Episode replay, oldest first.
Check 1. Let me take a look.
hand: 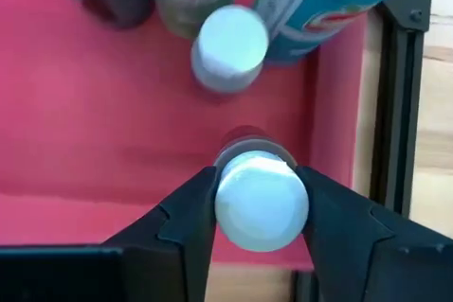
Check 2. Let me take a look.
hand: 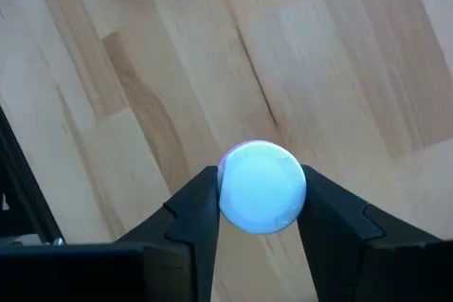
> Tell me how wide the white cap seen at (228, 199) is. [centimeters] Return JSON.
{"value_cm": 2.6}
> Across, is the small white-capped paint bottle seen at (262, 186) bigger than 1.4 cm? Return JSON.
{"value": true}
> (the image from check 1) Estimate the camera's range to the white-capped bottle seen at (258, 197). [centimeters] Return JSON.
{"value_cm": 8.7}
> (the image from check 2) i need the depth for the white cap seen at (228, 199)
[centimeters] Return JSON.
{"value_cm": 9.0}
